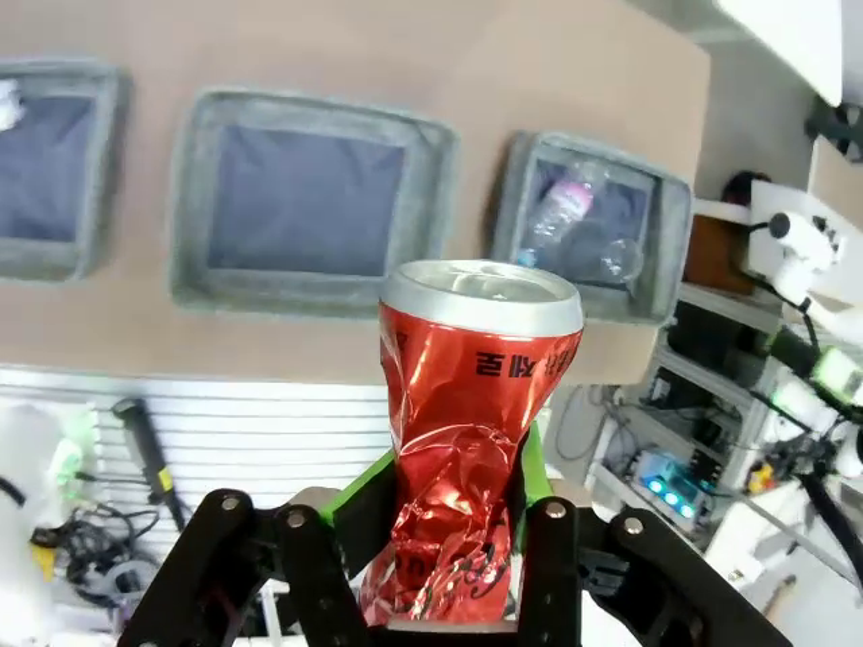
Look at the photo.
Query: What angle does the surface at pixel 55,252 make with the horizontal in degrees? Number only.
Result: 29
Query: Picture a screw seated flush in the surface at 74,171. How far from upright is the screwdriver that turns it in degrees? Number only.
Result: 3
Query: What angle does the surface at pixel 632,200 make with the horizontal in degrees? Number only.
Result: 6
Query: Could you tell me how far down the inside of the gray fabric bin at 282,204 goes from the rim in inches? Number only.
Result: 2.5
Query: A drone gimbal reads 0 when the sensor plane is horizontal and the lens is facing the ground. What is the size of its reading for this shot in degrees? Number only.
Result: 27
